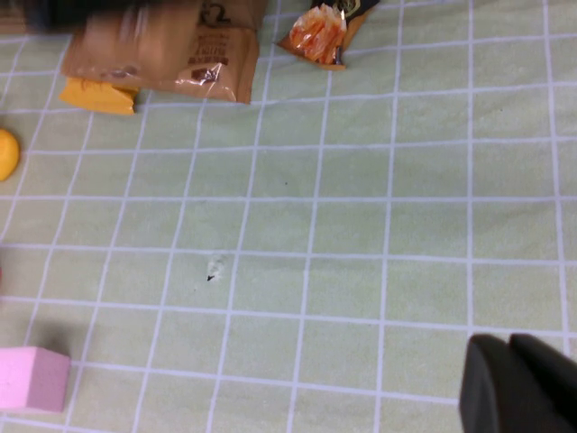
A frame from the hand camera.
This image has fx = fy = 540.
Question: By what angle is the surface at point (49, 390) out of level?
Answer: 88°

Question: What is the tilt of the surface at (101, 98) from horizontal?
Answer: 54°

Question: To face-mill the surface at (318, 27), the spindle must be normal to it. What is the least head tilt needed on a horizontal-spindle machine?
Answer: 64°

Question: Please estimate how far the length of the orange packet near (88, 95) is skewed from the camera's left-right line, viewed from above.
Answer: 8°

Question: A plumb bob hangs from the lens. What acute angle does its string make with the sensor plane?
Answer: 62°

